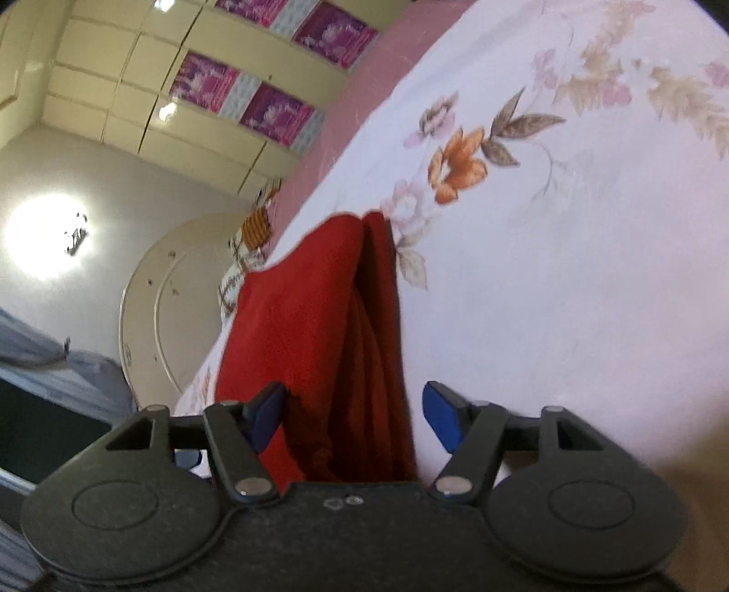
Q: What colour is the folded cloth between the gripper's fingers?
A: The folded cloth is red.
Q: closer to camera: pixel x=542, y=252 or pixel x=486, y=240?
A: Pixel x=542, y=252
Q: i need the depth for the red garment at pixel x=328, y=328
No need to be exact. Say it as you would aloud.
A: Six inches
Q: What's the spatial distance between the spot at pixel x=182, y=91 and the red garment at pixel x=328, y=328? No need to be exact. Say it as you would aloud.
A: One hundred five inches
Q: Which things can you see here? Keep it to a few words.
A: Folded cloth, floral sheet, curtain, light, gripper
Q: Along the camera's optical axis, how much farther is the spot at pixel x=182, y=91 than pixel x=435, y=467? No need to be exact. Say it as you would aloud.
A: Sixty-seven inches
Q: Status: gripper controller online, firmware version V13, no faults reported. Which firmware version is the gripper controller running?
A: The gripper controller is running firmware version V13.
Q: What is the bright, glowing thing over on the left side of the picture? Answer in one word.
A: Light
